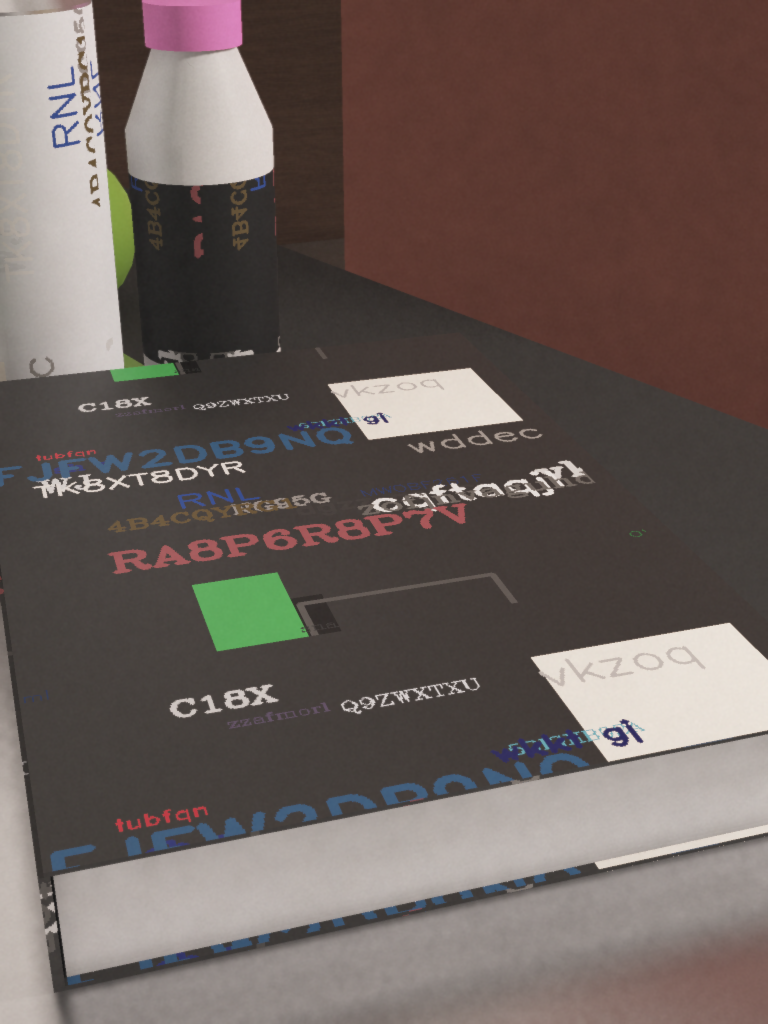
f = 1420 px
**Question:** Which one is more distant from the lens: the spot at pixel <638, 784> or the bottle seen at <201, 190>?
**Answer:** bottle seen at <201, 190>

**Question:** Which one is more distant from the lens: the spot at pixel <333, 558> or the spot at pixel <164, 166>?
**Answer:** spot at pixel <164, 166>

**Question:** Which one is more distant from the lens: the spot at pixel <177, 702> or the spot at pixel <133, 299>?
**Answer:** spot at pixel <133, 299>

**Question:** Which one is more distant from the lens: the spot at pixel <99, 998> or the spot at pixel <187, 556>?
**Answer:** spot at pixel <187, 556>

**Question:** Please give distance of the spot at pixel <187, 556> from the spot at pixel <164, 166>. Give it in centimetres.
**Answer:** 16.2

